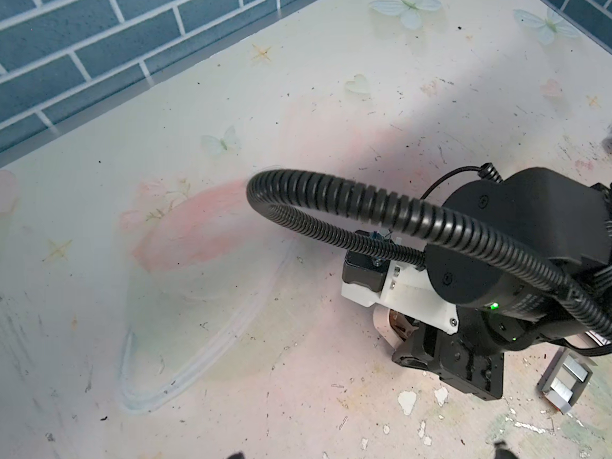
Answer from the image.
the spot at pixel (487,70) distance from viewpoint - 20.1 inches.
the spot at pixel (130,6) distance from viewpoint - 18.2 inches.
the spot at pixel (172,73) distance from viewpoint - 20.2 inches.
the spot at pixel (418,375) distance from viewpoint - 13.1 inches.
